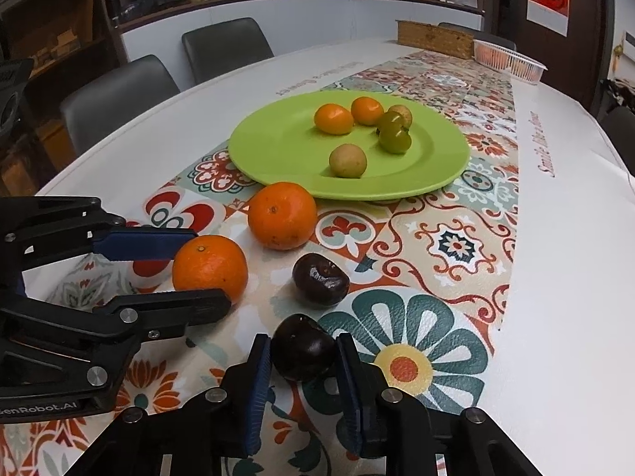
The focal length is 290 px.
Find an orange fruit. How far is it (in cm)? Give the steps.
Location: (281, 212)
Edges: (247, 216), (317, 216)
Apparent size = 317 − 247 = 70 px
Real size ≈ 3.9 cm
Distance = focal length × real size / apparent size = 290 × 3.9 / 70 = 16.2 cm
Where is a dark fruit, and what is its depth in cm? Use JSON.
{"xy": [302, 352], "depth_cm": 10.4}
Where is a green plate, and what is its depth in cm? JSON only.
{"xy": [276, 143], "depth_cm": 24.8}
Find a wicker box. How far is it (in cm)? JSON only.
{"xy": [420, 35], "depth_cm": 64.0}
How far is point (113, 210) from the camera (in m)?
0.23
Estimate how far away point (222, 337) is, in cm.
14.2
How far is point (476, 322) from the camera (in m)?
0.13
